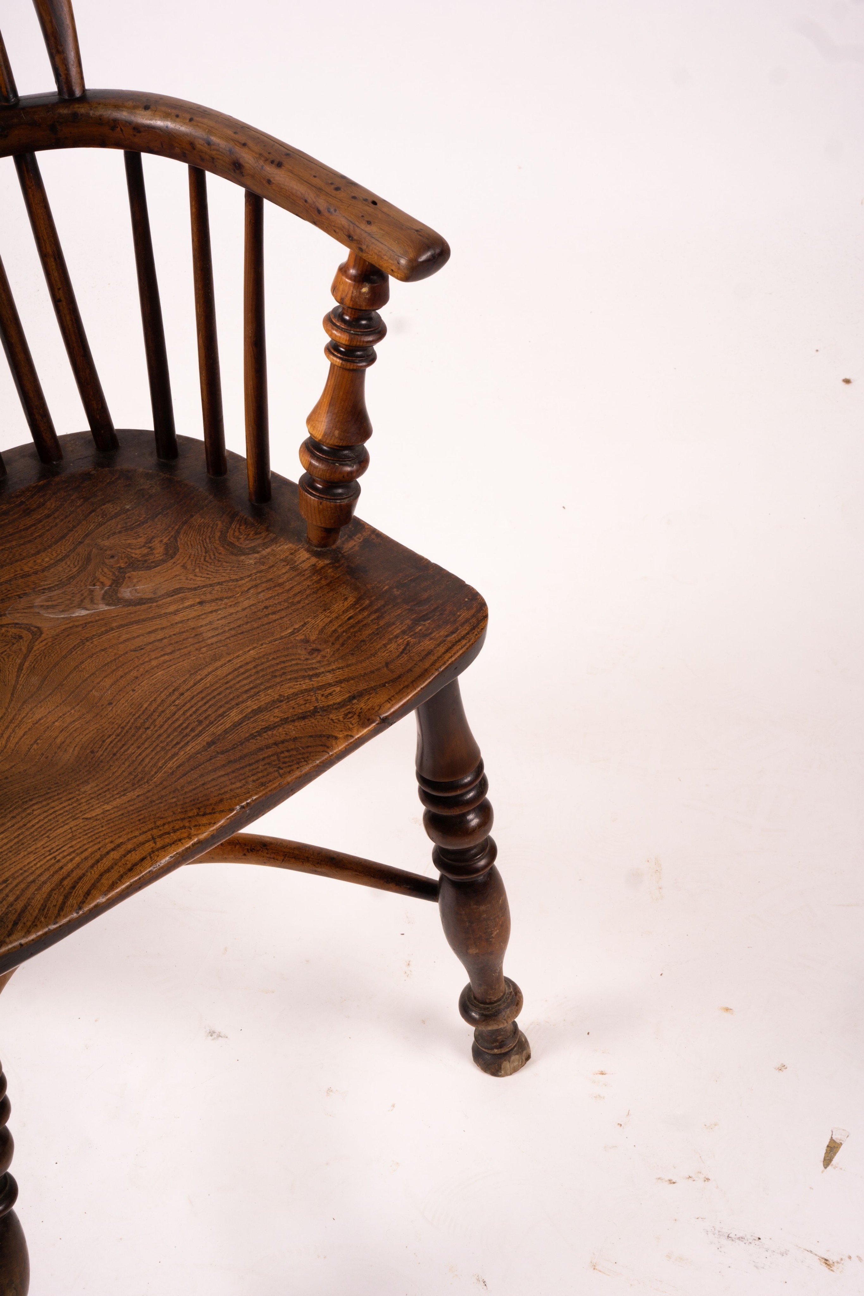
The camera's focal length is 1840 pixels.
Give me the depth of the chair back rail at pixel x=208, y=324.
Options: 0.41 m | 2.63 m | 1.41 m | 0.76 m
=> 1.41 m
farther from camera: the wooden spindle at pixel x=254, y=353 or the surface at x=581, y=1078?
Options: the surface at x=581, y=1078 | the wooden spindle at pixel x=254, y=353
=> the surface at x=581, y=1078
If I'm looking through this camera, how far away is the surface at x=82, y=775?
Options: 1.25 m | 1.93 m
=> 1.25 m
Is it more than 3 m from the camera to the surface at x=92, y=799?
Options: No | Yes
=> No
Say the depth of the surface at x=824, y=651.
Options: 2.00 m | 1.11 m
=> 2.00 m
